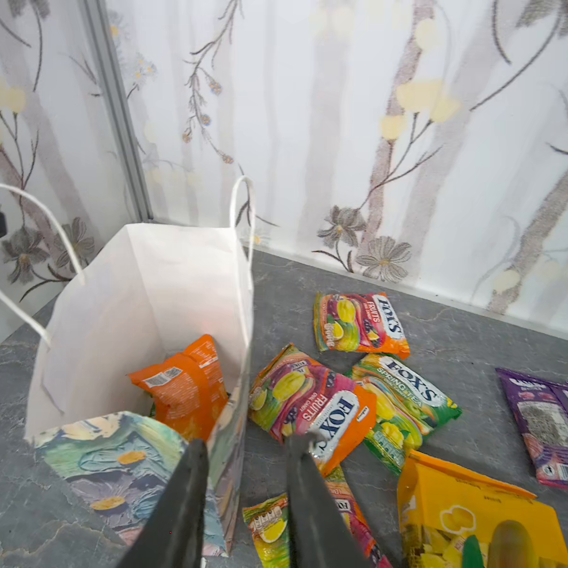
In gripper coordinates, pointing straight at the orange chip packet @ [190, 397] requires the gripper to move down.
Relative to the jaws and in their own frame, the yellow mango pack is 0.23 metres right, 0.26 metres down and 0.12 metres forward.
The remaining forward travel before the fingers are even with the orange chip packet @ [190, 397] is 0.19 metres.
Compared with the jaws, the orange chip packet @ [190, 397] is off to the left.
